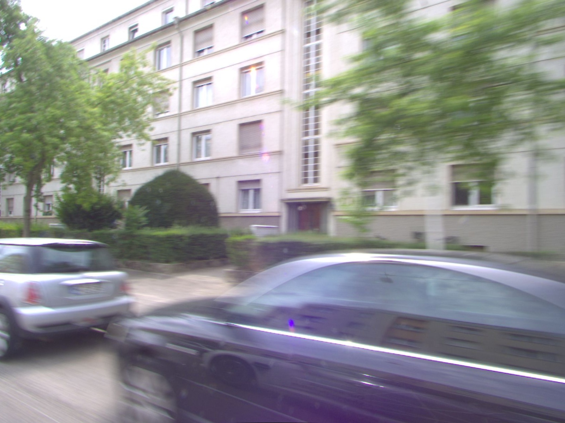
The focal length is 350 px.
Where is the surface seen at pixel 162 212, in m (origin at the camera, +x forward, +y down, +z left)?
(13.00, 0.03, 4.55)

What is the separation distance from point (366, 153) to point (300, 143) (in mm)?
10708

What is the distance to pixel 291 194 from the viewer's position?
56.5ft

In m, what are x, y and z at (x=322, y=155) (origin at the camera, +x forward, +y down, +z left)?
(16.66, -2.56, -1.89)

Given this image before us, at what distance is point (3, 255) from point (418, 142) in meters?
7.25

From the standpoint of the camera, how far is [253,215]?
18.1 metres

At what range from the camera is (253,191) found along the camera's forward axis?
18.7 meters

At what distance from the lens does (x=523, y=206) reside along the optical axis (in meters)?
12.4

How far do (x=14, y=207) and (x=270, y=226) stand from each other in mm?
29527

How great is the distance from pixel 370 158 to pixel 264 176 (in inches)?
453

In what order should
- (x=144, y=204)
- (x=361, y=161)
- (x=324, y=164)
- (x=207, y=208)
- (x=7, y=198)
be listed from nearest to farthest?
(x=361, y=161) → (x=144, y=204) → (x=207, y=208) → (x=324, y=164) → (x=7, y=198)

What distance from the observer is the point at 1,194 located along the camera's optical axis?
35235 mm

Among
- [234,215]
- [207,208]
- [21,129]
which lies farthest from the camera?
[234,215]

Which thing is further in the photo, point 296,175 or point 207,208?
point 296,175

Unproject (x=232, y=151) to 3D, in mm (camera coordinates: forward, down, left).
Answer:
(19179, -3228, 2791)

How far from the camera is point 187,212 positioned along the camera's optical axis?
44.3 ft

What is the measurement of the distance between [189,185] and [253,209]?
498cm

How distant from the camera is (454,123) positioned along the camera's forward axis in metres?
5.44

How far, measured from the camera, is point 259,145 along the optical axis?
60.6 feet

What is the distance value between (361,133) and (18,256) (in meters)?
6.14

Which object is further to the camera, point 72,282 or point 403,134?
point 403,134

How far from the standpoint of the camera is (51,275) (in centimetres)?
428

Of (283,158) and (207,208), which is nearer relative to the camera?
(207,208)
